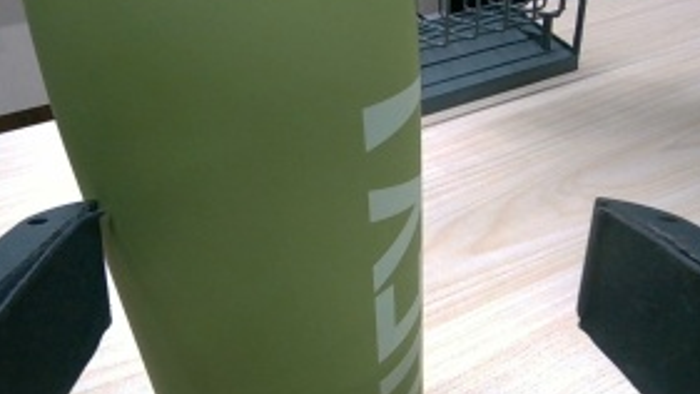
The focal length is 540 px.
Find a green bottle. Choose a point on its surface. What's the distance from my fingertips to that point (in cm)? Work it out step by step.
Where the fingertips would meet: at (347, 218), depth ≈ 11.4 cm
Green bottle: at (217, 1), depth ≈ 7.2 cm
Forward = object depth - fingertip depth = 7.2 - 11.4 = -4.2 cm
Right of the fingertips ≈ -2.1 cm
Down from the fingertips ≈ -3.2 cm
Total distance = sqrt(forward^2 + right^2 + down^2) = sqrt((-4.2)^2 + (-2.1)^2 + (-3.2)^2) = 5.7 cm
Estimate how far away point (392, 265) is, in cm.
10.2
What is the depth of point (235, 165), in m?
0.08
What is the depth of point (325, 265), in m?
0.09
